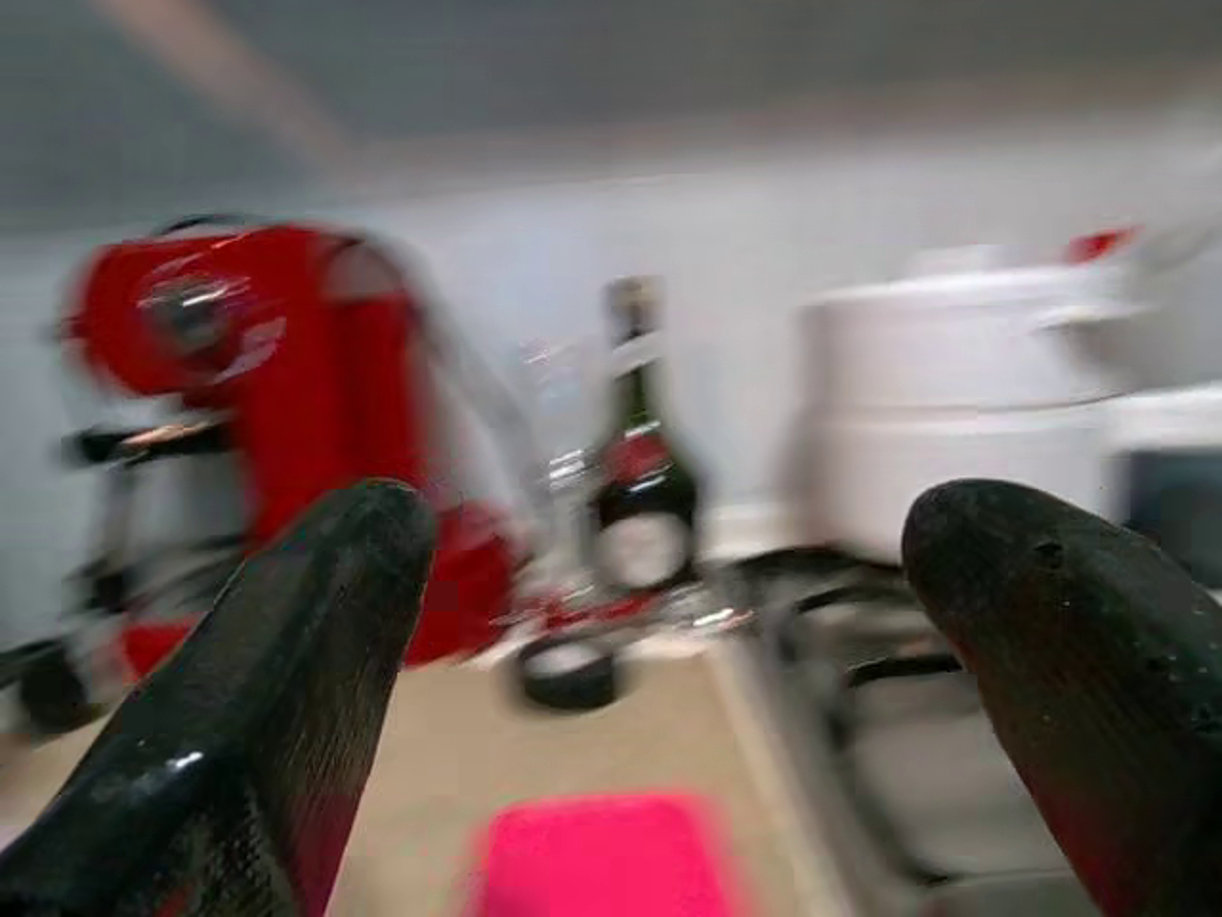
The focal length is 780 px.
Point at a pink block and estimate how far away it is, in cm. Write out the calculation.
Pixel: (602, 854)
Edges: (480, 854), (728, 854)
Size in the image = 728 - 480 = 248 px
Actual size: about 6.3 cm
Distance from the camera = focal length * actual size / size in the image = 780 * 6.3 / 248 = 19.8 cm
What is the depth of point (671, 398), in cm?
66.8
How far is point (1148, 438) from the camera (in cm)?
44.5
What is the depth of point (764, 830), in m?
0.297
